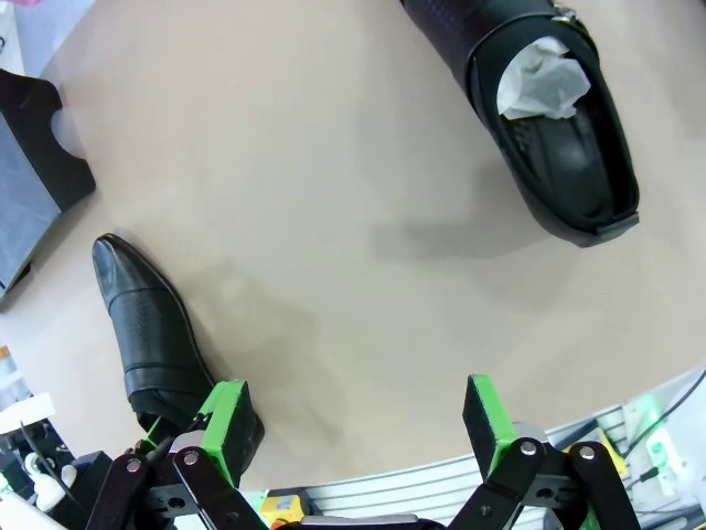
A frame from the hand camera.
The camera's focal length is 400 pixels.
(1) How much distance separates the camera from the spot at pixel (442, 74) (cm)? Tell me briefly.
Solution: The spot at pixel (442, 74) sits about 25.1 cm away.
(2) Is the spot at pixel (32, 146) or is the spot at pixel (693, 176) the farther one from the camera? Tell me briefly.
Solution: The spot at pixel (32, 146), it's more distant.
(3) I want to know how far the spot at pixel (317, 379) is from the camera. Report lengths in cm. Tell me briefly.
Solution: Approximately 35.7 cm.
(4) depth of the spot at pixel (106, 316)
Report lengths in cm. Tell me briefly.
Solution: 41.8 cm, roughly.
